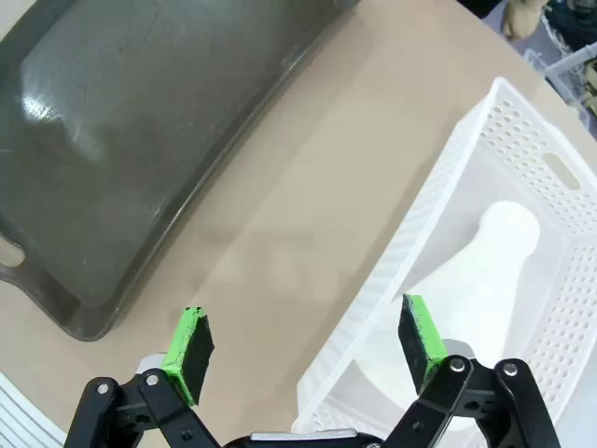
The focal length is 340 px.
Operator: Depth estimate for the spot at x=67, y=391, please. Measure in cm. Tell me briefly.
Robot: The camera sees the spot at x=67, y=391 at a depth of 21.4 centimeters.
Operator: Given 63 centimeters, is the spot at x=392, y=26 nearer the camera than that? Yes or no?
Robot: yes
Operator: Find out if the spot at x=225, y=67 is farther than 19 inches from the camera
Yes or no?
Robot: no
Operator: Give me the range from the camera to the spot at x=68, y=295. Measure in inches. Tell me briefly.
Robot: The camera is separated from the spot at x=68, y=295 by 8.6 inches.
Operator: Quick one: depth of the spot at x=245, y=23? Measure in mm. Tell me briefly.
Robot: The depth of the spot at x=245, y=23 is 255 millimeters.
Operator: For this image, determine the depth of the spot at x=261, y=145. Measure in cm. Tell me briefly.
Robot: The z-distance from the camera to the spot at x=261, y=145 is 25.3 centimeters.
